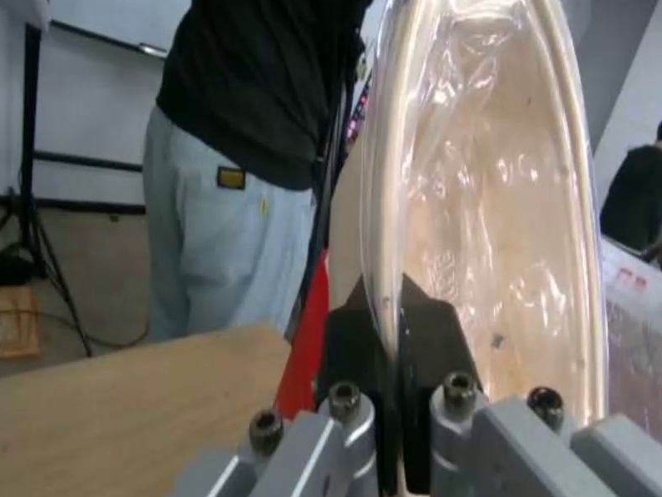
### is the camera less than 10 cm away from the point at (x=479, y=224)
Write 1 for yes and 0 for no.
0

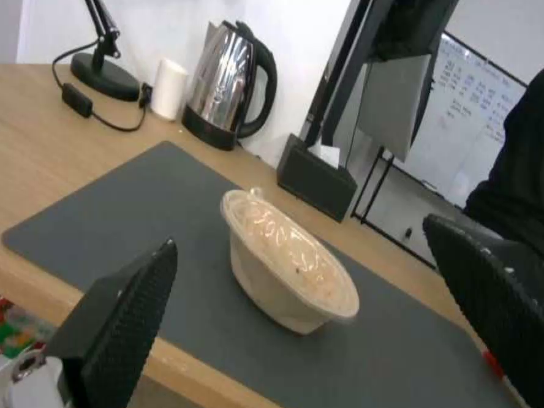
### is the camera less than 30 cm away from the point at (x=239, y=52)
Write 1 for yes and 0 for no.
0

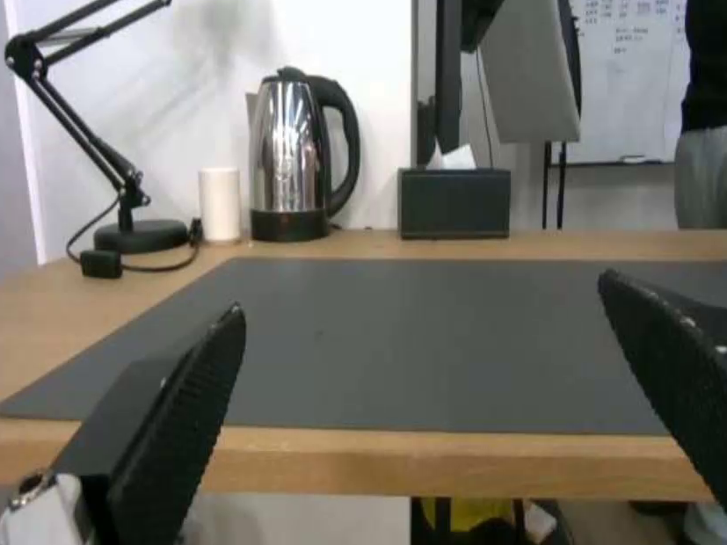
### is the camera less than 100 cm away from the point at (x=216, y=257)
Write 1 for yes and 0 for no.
1

